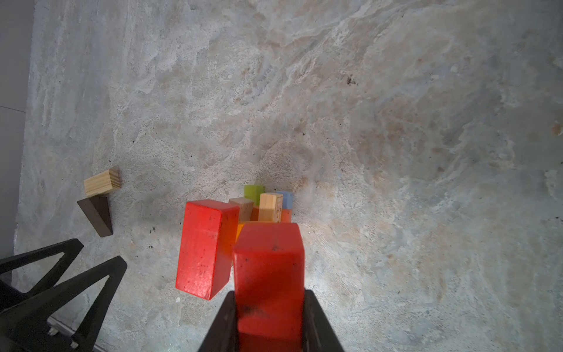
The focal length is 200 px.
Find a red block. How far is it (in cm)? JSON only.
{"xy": [210, 216], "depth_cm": 13.2}
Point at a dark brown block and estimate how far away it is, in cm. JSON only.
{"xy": [94, 207], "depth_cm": 30.9}
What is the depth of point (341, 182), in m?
0.220
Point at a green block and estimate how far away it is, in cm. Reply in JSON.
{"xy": [253, 189], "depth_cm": 22.0}
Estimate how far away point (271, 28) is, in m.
0.241
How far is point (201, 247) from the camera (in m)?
0.134
